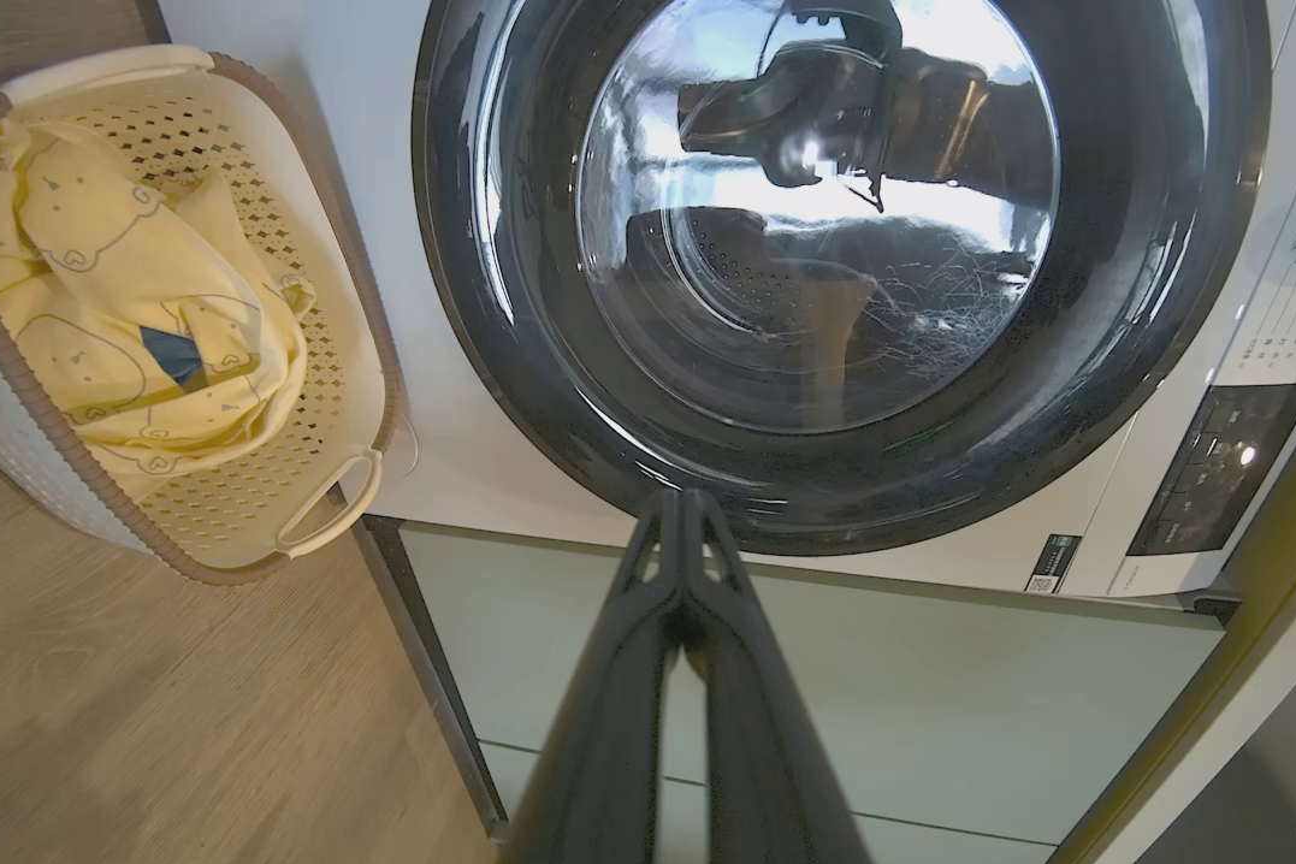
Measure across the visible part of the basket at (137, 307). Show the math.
Actual span: about 28.3 cm
Endpoints: (59, 66), (227, 583)
Span in pixels = sqrt((227 - 59)^2 + (583 - 66)^2) = 544 px
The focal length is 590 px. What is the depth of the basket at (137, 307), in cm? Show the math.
Depth = focal length * actual span / span in pixels = 590 * 28.3 / 544 = 30.7 cm
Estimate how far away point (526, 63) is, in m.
0.359
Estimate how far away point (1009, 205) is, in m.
0.365
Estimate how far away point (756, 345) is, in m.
0.455
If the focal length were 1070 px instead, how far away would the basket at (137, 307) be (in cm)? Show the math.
Depth = focal length * actual span / span in pixels = 1070 * 28.3 / 544 = 55.7 cm
